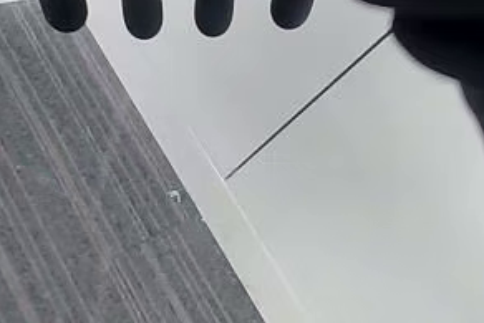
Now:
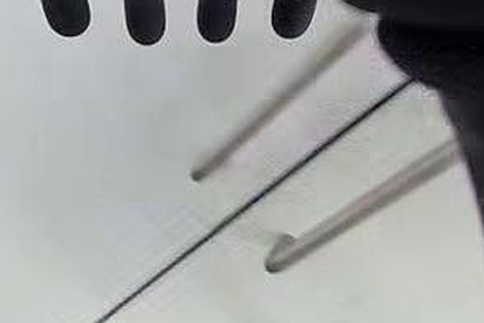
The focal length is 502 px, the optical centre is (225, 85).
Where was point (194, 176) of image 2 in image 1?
out of view
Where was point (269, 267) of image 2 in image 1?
hidden
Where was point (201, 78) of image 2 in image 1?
out of view
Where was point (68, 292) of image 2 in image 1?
[284, 75]
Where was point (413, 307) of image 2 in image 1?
out of view
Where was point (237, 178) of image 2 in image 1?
out of view
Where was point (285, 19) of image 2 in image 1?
on the gripper
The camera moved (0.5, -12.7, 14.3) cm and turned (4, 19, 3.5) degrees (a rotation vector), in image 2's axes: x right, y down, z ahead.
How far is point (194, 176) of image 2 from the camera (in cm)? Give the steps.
Same point in image 1: out of view, so can't triangulate
Estimated depth: about 28.4 cm
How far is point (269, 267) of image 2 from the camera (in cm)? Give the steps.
Same point in image 1: hidden, so can't triangulate
Estimated depth: about 27.5 cm
